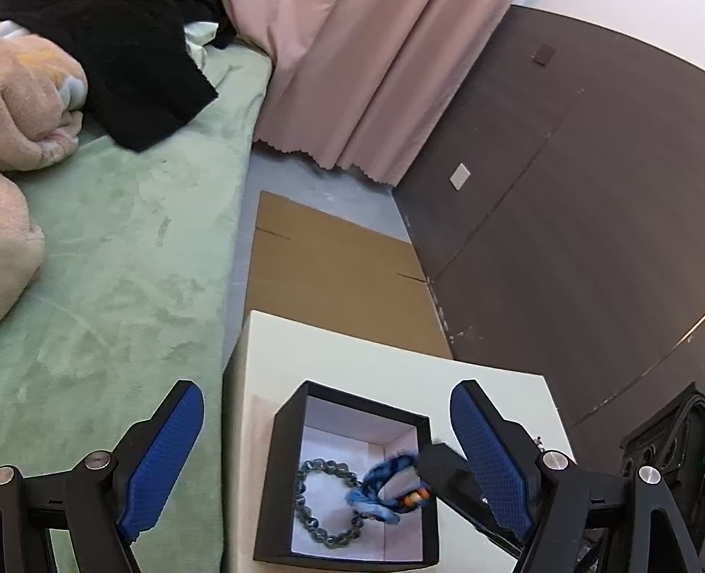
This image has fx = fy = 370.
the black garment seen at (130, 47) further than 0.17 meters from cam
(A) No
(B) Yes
B
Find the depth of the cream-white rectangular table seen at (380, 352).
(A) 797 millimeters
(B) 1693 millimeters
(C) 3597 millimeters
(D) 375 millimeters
D
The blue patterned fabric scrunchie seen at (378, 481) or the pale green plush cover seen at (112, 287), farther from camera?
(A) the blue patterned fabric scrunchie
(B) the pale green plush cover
B
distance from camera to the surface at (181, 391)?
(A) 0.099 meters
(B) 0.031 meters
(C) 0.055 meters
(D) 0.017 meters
A
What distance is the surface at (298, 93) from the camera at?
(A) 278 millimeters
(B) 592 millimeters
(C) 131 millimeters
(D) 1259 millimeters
D
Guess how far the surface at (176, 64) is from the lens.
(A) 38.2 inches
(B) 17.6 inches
B
